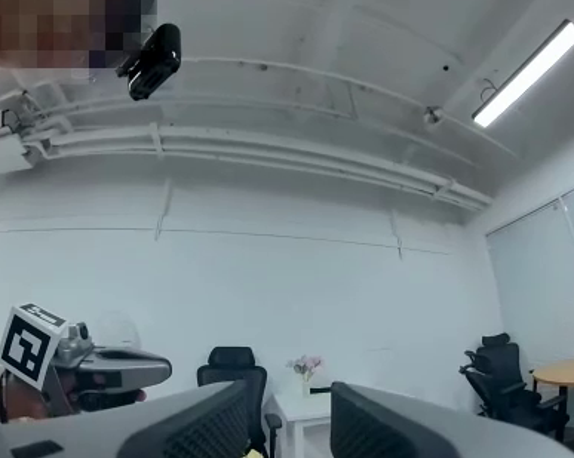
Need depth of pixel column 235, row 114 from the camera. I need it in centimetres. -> 248.9 centimetres.
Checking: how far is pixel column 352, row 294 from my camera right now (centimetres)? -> 199.2 centimetres.
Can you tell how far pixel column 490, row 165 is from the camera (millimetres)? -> 2455 millimetres.
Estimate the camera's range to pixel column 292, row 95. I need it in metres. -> 2.475 metres.
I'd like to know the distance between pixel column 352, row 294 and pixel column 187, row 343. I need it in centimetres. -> 151.6 centimetres.
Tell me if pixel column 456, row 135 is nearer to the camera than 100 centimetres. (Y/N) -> N.
